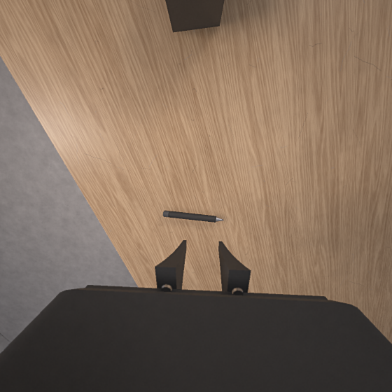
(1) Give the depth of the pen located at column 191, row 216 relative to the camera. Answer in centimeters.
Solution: 20.7
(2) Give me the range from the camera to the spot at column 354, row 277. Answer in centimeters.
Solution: 24.9
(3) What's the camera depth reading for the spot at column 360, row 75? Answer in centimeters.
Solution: 15.8
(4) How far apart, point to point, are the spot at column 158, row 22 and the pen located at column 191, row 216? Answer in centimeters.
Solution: 20.9
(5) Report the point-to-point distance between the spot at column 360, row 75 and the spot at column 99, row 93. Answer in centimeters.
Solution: 28.1
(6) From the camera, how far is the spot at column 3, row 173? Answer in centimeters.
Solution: 87.1
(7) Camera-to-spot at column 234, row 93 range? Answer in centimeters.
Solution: 16.5
